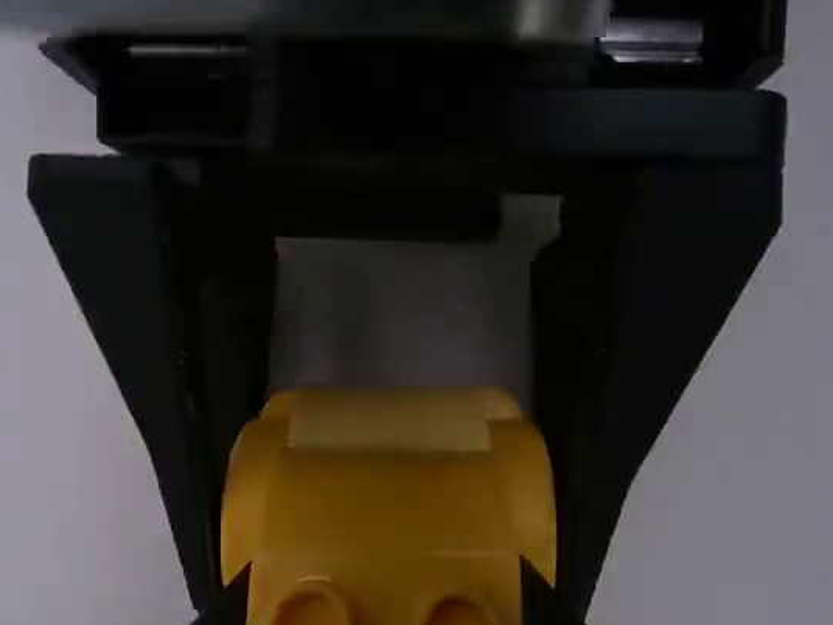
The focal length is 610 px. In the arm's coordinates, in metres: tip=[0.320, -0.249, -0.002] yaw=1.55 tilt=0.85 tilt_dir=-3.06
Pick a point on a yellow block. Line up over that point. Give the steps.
Yellow block: pixel (386, 509)
Spot straight below the gripper: (386, 586)
Error right in the picture ≈ 0.003 m
Error up in the picture ≈ 0.008 m
Picture right, in the arm's axes = (cos(yaw), sin(yaw)) = (cos(1.55), sin(1.55)) = (0.021, 1.000)
Picture up, in the arm's axes = (-sin(yaw), cos(yaw)) = (-1.000, 0.021)
Move = error right * picture right + error up * picture up = 0.003 * (0.021, 1.000) + 0.008 * (-1.000, 0.021) = (-0.008, 0.003) m
Target = tip + move = (0.320, -0.249) + (-0.008, 0.003) = (0.312, -0.246) m
Distance to move = sqrt((-0.008)^2 + 0.003^2) = 0.009 m
Lined up already (within 0.02 m)? 0.009 < 0.02, so yes
